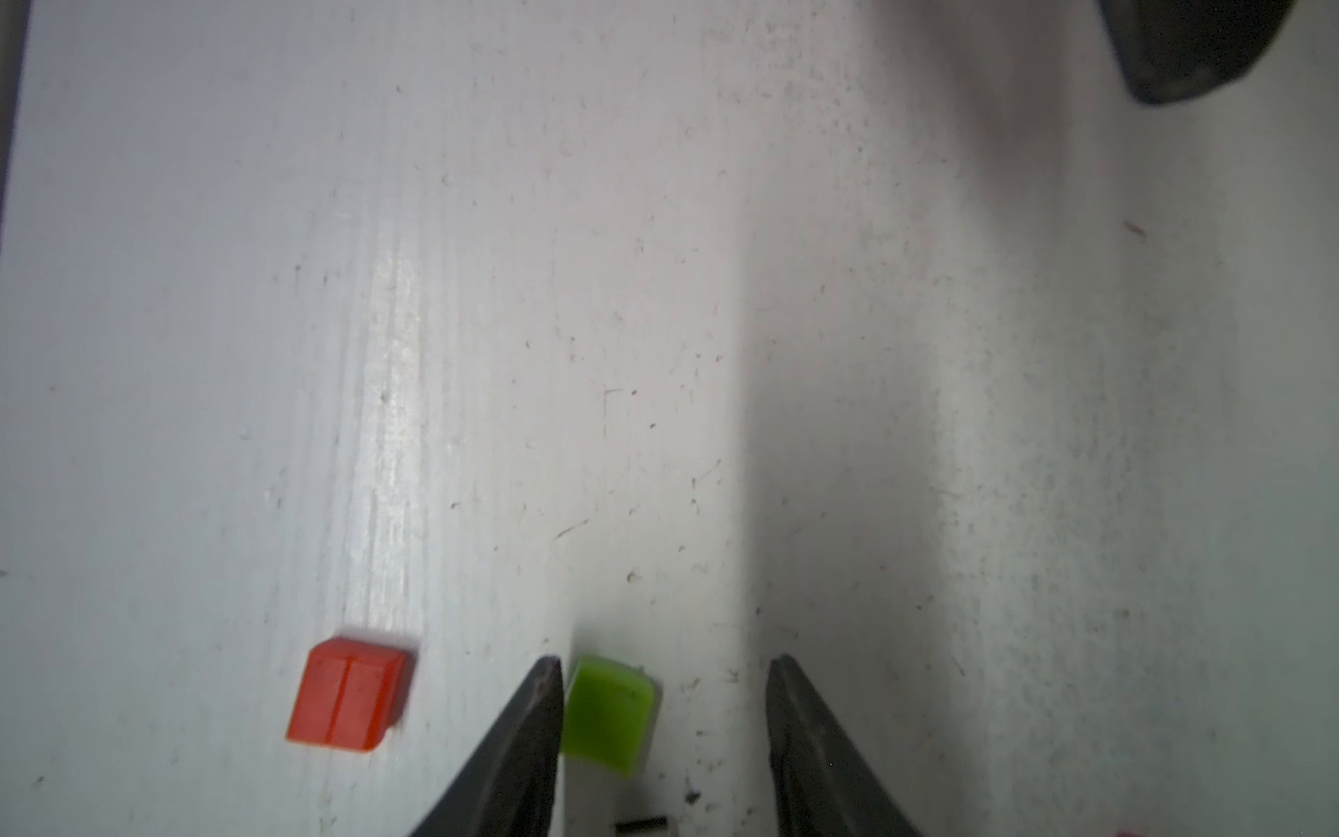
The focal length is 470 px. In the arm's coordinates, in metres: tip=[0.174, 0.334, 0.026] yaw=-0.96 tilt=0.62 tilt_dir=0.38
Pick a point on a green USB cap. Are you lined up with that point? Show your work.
Green USB cap: at (609, 715)
Going straight down, the gripper lands at: (657, 655)
Gap right in the picture ≈ -0.012 m
Gap up in the picture ≈ -0.009 m
Picture right, in the arm's axes = (cos(yaw), sin(yaw)) = (cos(-0.96), sin(-0.96)) = (0.574, -0.819)
Picture up, in the arm's axes = (-sin(yaw), cos(yaw)) = (0.819, 0.574)
Move = gap right · picture right + gap up · picture up = -0.012 · (0.574, -0.819) + (-0.009) · (0.819, 0.574) = (-0.014, 0.005) m
New position = tip + move = (0.174, 0.334) + (-0.014, 0.005) = (0.160, 0.339) m
Distance to move = √((-0.014)² + 0.005²) = 0.015 m
Lined up (within 0.02 m)? 0.015 < 0.02, so yes
